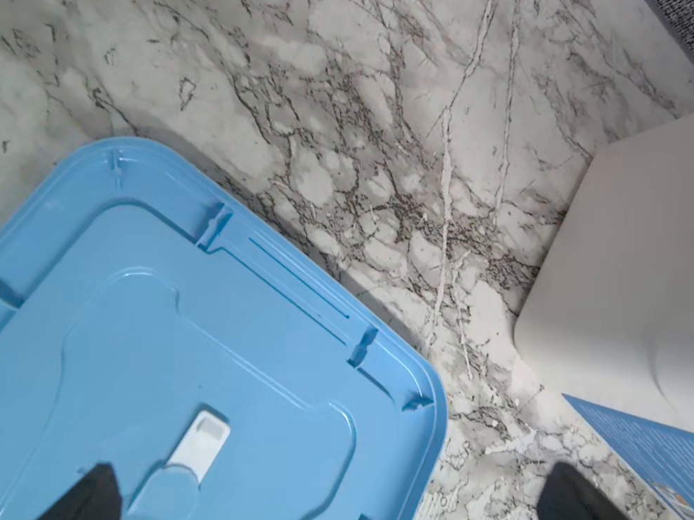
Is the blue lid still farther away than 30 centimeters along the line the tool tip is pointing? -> No.
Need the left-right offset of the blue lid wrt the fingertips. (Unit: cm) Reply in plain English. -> 8.7 centimeters to the left, more or less.
